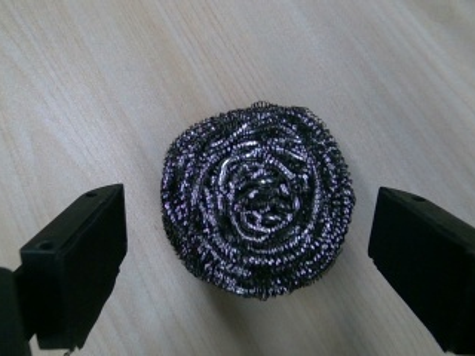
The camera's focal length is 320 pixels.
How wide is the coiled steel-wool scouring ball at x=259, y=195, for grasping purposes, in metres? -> My estimate is 0.056 m.
